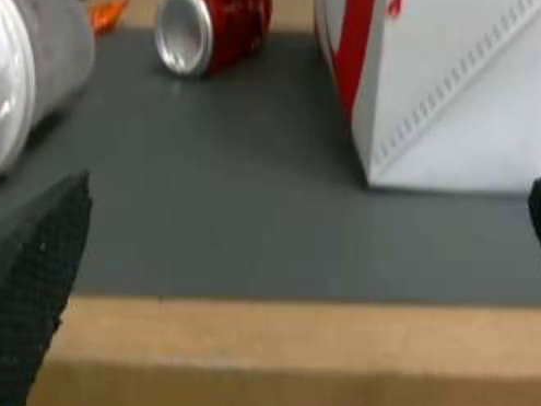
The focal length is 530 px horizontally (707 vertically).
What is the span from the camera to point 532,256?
0.794 feet

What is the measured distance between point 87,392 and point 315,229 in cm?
11.5

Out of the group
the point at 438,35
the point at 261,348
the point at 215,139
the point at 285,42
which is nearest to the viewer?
the point at 261,348

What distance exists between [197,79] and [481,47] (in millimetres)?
242

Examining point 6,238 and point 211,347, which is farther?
point 211,347

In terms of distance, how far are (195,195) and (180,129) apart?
80mm

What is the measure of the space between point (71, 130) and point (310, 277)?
0.653ft

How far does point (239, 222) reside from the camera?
0.259 meters

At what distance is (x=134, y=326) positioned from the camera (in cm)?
20.3

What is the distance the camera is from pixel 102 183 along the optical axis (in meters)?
0.289

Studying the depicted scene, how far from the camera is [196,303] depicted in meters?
0.213

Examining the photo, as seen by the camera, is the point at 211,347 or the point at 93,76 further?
the point at 93,76

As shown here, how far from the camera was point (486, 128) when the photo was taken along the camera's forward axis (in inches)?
10.77

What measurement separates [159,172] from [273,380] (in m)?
0.141

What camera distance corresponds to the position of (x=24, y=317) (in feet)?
0.303

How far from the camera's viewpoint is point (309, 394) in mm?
191

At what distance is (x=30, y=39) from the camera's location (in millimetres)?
281

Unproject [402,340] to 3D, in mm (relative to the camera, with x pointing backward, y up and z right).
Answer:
(-199, -38, 49)

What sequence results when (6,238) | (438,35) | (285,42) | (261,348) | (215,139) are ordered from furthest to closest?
(285,42) > (215,139) > (438,35) > (261,348) > (6,238)

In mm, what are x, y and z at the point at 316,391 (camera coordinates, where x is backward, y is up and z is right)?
(-190, -50, 16)

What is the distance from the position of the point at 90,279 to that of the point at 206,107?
180mm

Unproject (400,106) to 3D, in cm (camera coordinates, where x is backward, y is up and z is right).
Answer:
(-26.9, 3.7, 6.6)

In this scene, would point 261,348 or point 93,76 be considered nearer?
point 261,348
